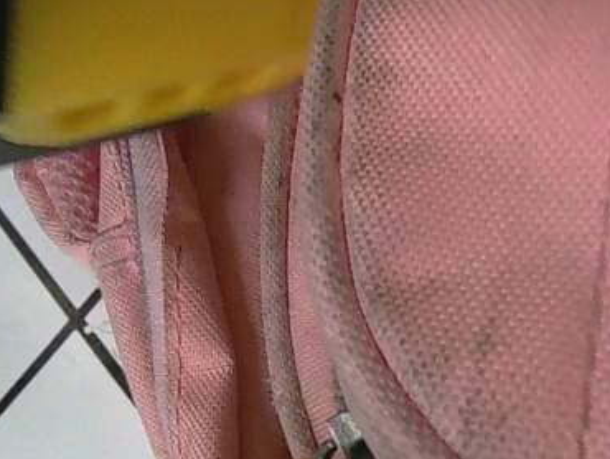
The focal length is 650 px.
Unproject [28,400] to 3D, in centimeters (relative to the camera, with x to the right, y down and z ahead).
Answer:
(-8.5, 5.3, 20.0)

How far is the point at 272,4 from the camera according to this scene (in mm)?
92

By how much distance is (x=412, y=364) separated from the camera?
7.5cm

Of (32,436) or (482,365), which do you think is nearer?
(482,365)

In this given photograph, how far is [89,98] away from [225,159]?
0.065 m

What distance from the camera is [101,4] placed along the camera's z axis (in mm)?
80

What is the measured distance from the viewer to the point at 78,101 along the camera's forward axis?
7.9cm

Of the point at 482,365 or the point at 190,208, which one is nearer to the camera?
the point at 482,365

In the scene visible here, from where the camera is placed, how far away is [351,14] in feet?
0.300

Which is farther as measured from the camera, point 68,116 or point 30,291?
point 30,291

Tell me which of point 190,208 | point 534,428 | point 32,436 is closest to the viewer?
point 534,428

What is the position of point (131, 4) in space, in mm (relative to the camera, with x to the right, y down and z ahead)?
(-21, -28, 82)

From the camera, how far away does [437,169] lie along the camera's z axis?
8.5 cm

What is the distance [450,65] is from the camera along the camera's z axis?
0.088 meters

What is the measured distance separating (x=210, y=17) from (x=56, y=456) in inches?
6.03

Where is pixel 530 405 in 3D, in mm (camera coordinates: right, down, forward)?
(25, 20, 71)

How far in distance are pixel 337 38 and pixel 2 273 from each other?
17.1 centimetres

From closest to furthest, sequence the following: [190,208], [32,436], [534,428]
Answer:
1. [534,428]
2. [190,208]
3. [32,436]

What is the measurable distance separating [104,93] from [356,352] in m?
0.044

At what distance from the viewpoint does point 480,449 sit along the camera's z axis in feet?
0.228

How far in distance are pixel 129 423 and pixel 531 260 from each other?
0.461 ft

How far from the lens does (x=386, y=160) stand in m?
0.086
